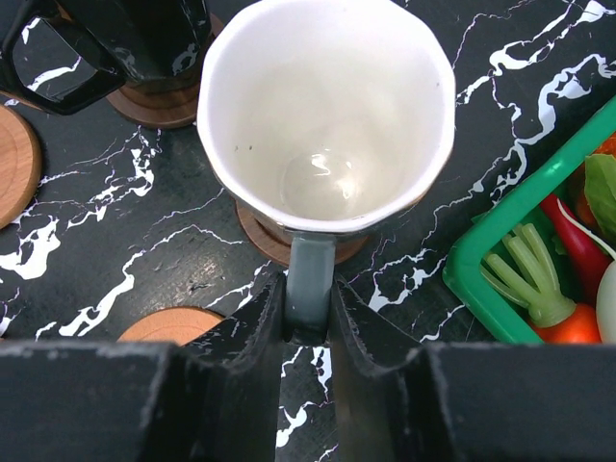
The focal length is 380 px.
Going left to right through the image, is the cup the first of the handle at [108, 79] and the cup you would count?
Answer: no
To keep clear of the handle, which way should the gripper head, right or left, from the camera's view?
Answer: right
